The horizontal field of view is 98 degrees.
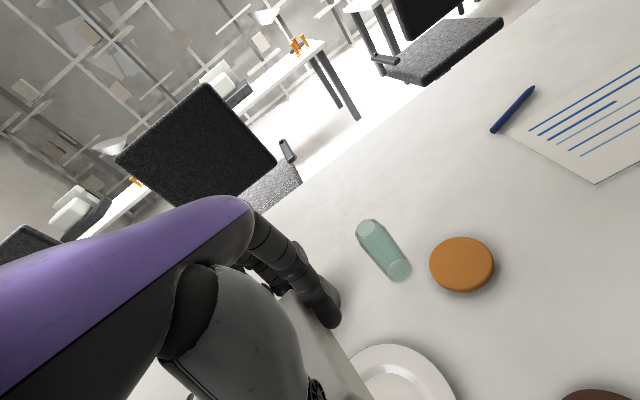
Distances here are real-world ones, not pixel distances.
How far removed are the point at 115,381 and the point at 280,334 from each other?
0.212ft

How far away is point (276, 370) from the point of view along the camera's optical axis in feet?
0.41

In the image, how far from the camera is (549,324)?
36.9cm

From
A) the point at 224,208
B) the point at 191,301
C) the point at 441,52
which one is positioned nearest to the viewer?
the point at 191,301

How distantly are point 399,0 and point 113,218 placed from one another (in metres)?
2.55

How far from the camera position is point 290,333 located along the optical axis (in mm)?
136

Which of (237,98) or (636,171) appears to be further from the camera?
(237,98)

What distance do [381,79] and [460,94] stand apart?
2336mm

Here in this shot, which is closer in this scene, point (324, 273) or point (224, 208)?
point (224, 208)

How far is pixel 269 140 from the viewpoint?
358.8 cm

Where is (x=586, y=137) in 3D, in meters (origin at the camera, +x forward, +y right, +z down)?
(0.500, 0.473, -0.111)

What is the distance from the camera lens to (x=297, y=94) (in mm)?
4185

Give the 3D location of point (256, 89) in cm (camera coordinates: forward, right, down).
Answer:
(240.9, -54.3, -94.5)

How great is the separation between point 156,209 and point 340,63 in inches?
140.16

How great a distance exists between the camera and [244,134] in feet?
3.64

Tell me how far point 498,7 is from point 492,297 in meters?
3.10

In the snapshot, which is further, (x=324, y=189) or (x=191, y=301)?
(x=324, y=189)

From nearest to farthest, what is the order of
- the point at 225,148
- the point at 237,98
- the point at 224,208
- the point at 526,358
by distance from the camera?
the point at 224,208
the point at 526,358
the point at 225,148
the point at 237,98

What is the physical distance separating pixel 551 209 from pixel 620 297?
15.2 centimetres

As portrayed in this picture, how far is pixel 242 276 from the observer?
133 mm

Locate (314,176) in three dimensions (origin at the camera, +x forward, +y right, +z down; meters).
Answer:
(0.938, -0.018, -0.078)

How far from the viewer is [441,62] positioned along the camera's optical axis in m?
1.38

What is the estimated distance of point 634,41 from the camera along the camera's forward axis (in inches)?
22.74
